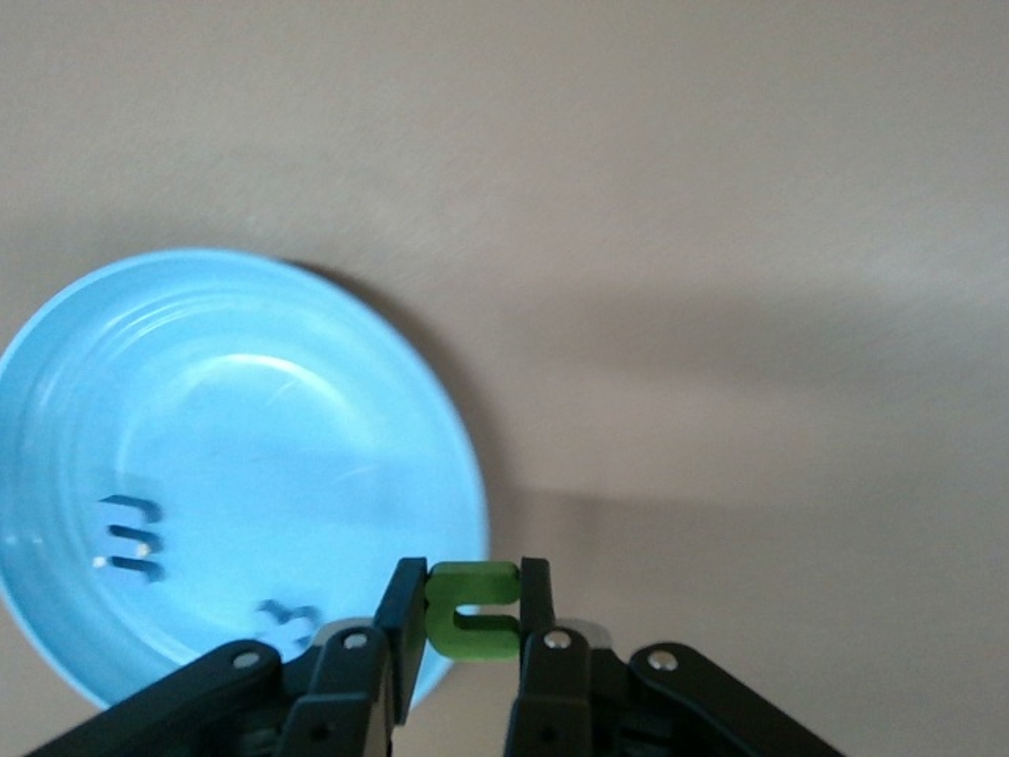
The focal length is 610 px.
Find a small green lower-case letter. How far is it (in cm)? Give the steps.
Position in the image: (457, 584)
Endpoints: (472, 562), (472, 660)
Size in the image = 660 - 562 = 98 px
Actual size ≈ 2.3 cm
Distance from the camera = focal length · actual size / size in the image = 610 · 2.3 / 98 = 14.3 cm
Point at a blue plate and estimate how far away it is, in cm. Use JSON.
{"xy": [229, 450], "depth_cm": 24.3}
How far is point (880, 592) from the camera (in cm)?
23.0
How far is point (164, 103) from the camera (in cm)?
22.7
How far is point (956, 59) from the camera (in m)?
0.197
